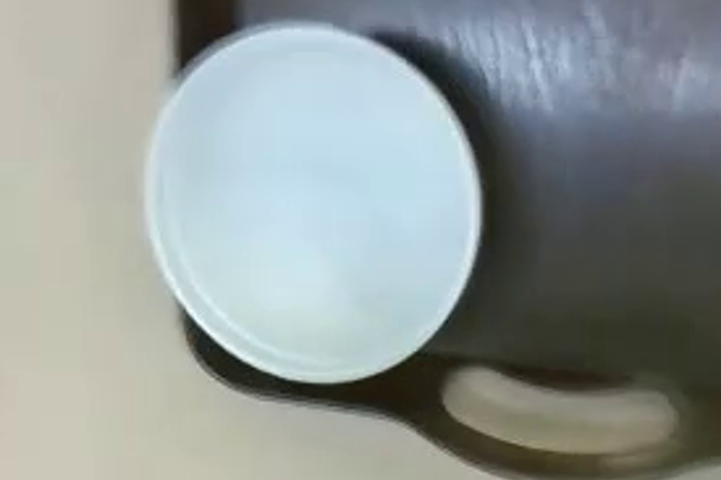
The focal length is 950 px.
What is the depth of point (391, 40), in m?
0.33
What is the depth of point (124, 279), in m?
0.40
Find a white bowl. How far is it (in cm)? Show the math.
Pixel: (310, 171)
Opposite edges: (159, 126), (466, 279)
Span in the image = √((466 − 159)² + (279 − 126)²) = 343 px
Physical span ≈ 11.6 cm
Distance from the camera = focal length × physical span ÷ span in the image = 950 × 11.6 ÷ 343 = 32.1 cm
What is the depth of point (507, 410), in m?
0.35
